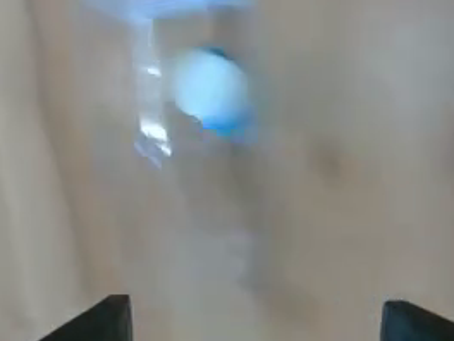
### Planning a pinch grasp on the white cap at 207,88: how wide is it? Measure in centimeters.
About 4.5 centimeters

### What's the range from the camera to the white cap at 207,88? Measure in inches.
About 12.9 inches

